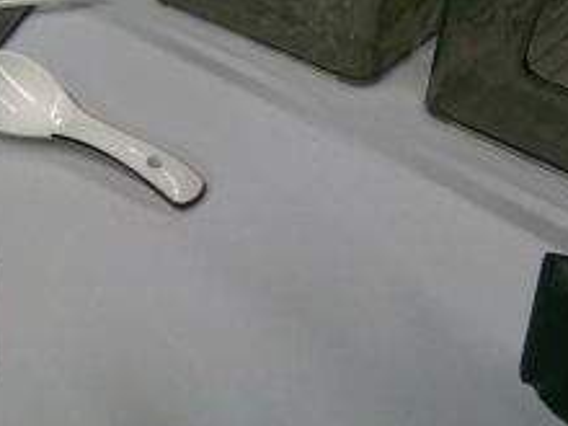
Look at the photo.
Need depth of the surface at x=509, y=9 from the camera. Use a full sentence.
The distance from the camera to the surface at x=509, y=9 is 7.6 in.
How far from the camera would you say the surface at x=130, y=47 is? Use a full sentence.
The estimated depth of the surface at x=130, y=47 from the camera is 11.1 in.
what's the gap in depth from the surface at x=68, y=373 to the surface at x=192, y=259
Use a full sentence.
The extra depth of the surface at x=192, y=259 over the surface at x=68, y=373 is 1.1 in.
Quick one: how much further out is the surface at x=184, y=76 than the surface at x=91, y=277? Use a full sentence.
The range offset of the surface at x=184, y=76 beyond the surface at x=91, y=277 is 3.1 in.
